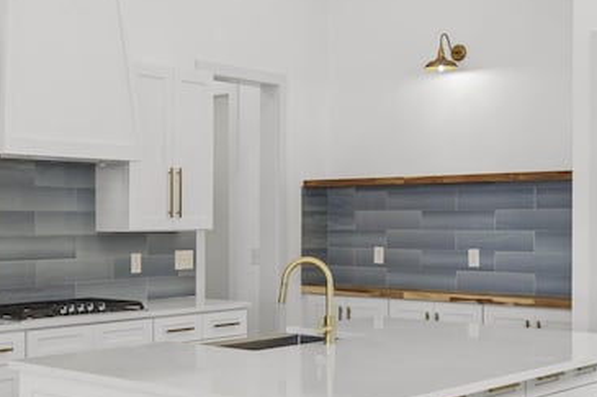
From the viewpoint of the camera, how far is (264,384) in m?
2.92

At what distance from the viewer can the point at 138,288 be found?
609cm

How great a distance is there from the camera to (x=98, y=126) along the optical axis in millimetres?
5266

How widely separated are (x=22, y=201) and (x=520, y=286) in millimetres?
3083

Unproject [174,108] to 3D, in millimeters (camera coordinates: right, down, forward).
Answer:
(-734, -531, 5893)

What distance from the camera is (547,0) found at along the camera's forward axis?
661 cm

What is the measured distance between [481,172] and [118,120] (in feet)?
8.68

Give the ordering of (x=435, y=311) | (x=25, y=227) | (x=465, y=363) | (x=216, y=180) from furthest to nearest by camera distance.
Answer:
(x=216, y=180)
(x=435, y=311)
(x=25, y=227)
(x=465, y=363)

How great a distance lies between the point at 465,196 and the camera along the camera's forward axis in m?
6.60

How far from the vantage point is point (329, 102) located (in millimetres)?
7562

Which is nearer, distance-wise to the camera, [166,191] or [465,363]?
[465,363]

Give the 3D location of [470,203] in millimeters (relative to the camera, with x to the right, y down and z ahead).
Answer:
(1104, 34, 6573)

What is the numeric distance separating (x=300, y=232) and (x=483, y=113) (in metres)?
1.52

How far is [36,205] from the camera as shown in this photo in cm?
544

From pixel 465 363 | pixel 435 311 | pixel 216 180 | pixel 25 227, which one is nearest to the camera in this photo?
pixel 465 363

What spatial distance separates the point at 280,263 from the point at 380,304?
0.78 m

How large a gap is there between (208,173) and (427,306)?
166 centimetres

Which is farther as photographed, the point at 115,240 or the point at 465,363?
the point at 115,240

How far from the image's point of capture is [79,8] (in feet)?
17.0

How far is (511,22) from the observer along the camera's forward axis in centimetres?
675

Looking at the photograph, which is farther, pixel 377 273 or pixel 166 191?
pixel 377 273

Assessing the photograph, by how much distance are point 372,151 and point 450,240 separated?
1.03 meters

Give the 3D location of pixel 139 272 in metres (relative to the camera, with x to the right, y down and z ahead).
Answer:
(-0.97, 0.45, 6.09)
